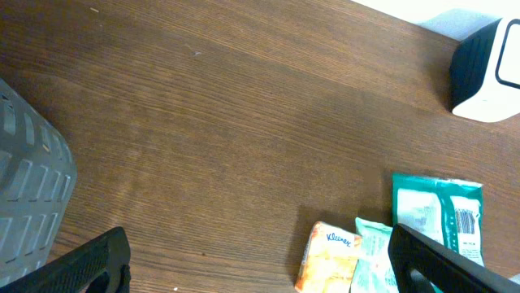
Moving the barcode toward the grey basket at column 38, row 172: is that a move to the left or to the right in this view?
left
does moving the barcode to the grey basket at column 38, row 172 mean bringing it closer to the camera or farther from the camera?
closer
